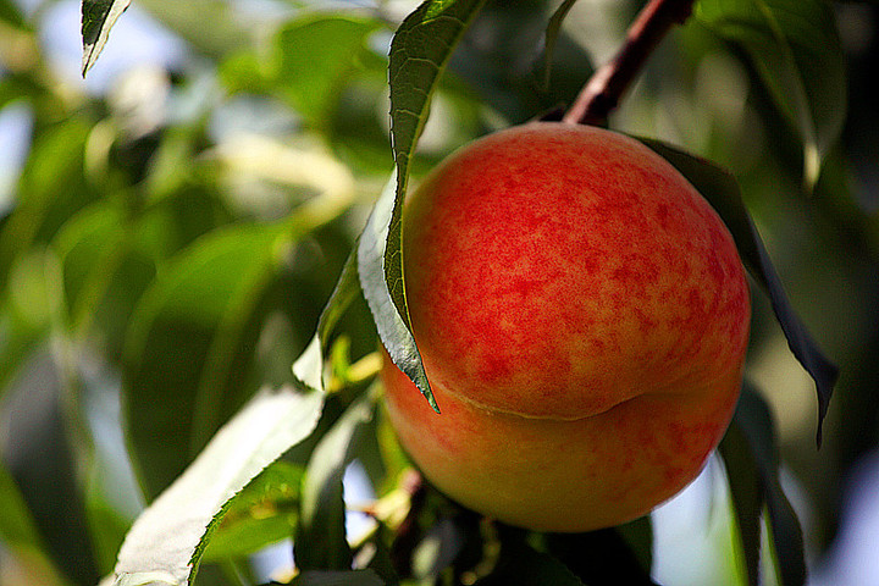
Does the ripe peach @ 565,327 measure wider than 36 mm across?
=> yes
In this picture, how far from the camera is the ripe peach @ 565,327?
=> around 228 mm
